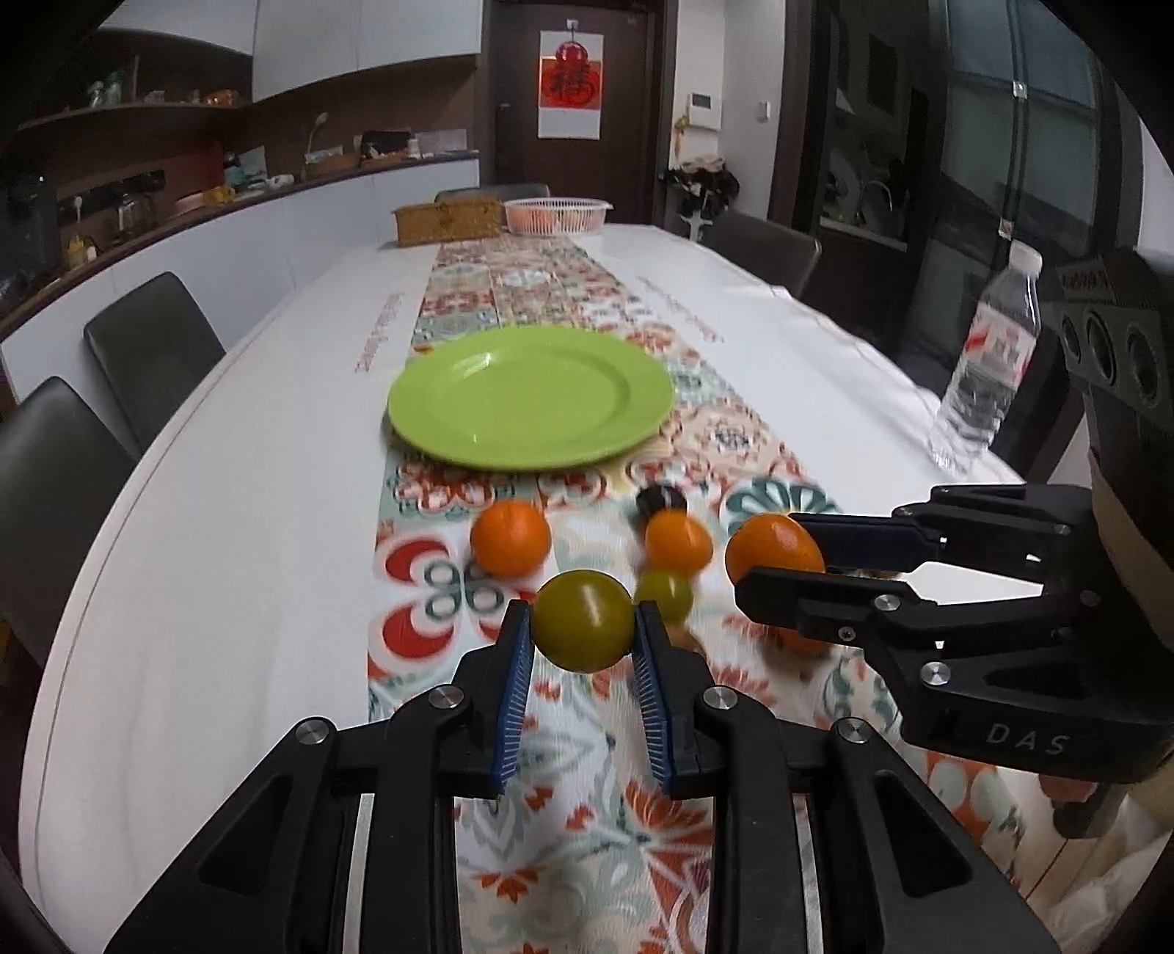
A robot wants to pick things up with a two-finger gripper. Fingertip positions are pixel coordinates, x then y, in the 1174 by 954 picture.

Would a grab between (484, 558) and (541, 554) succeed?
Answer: No

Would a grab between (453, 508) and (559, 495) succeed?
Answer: No

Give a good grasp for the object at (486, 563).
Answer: [[453, 563], [572, 549]]

